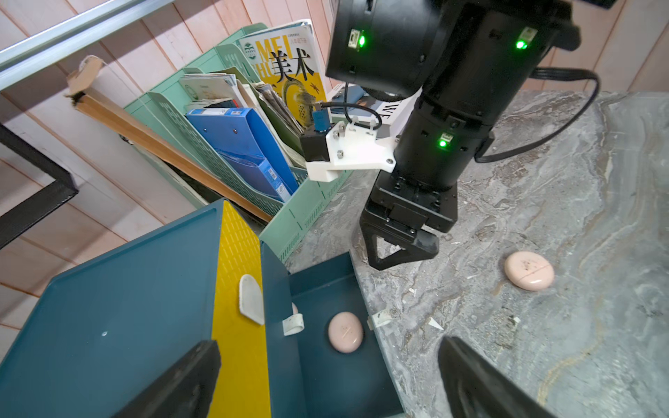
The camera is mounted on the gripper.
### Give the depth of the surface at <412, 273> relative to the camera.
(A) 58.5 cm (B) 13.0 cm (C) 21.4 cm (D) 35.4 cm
(D) 35.4 cm

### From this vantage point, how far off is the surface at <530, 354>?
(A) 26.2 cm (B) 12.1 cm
(A) 26.2 cm

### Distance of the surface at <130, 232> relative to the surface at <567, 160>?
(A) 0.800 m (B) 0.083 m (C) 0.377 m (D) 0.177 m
(A) 0.800 m

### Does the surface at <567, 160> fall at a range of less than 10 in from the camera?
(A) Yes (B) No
(B) No

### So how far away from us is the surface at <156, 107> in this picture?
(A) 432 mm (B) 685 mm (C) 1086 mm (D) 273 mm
(A) 432 mm

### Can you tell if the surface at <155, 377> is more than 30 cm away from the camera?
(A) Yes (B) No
(B) No

